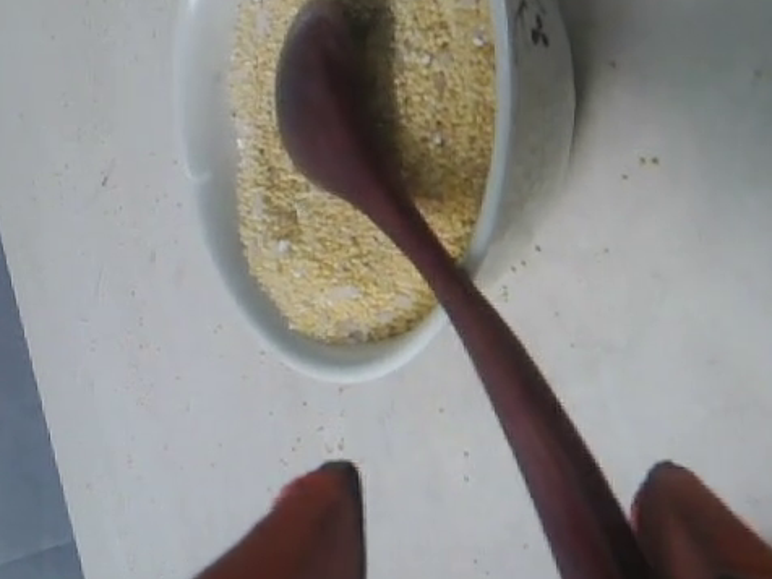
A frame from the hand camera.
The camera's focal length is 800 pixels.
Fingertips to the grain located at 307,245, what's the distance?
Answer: Around 0.101 meters
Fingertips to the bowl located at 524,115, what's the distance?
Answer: Around 0.070 meters
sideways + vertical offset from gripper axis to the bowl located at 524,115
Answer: 0.003 meters to the right; 0.054 meters up
